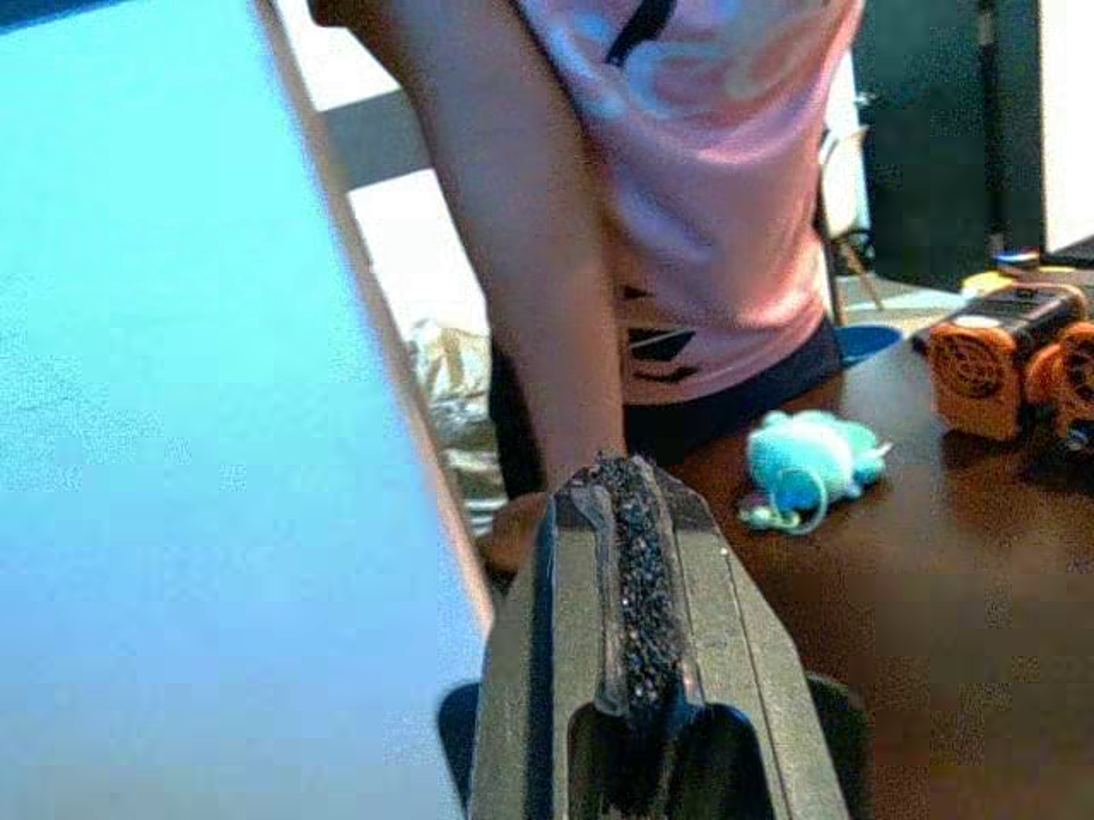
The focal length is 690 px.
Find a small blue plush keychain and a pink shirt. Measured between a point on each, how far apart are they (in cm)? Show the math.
Small blue plush keychain: at (814, 460), depth: about 47.6 cm
Pink shirt: at (701, 94), depth: about 44.2 cm
Difference in the image plane: about 25.2 cm
Depth difference = 47.6 - 44.2 = 3.4 cm
Distance = sqrt(difference in the image plane^2 + depth difference^2) = sqrt(25.2^2 + 3.4^2) = 25.4 cm
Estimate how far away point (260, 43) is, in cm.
29.1
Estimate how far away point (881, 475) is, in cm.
50.2
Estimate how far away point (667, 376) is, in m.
0.62
